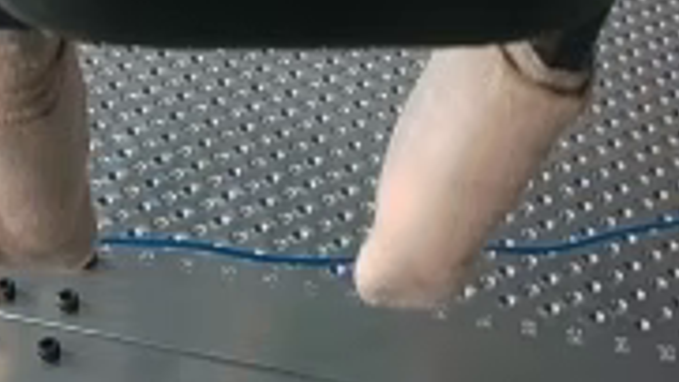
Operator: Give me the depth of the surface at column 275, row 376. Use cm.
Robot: Approx. 49.4 cm.
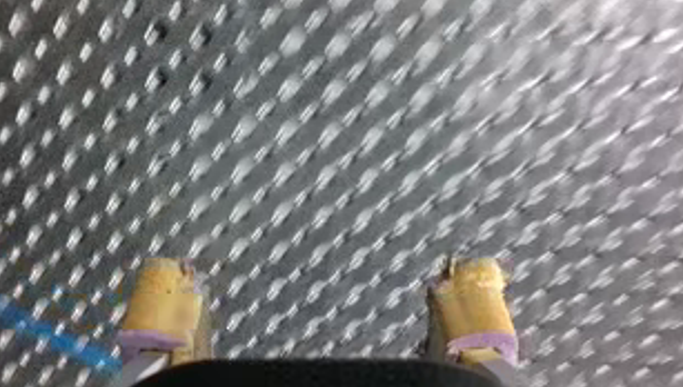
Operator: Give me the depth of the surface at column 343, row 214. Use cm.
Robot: Approx. 31.9 cm.
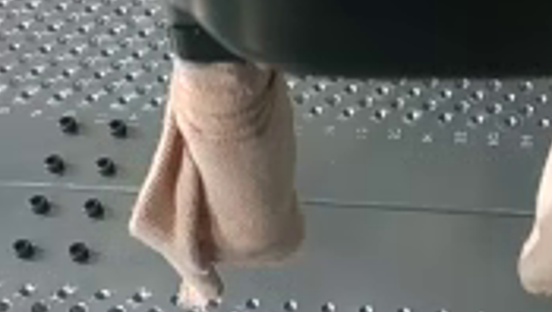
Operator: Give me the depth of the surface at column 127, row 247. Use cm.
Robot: Approx. 53.6 cm.
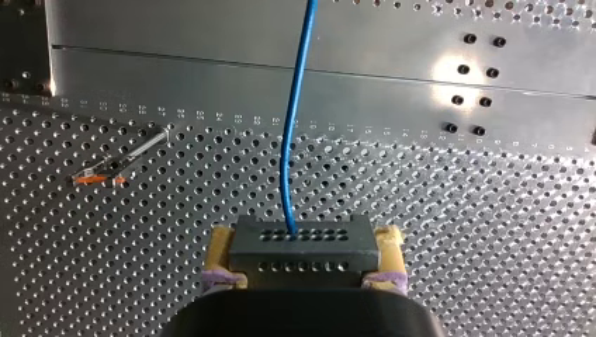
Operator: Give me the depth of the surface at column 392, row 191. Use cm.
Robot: Approx. 47.7 cm.
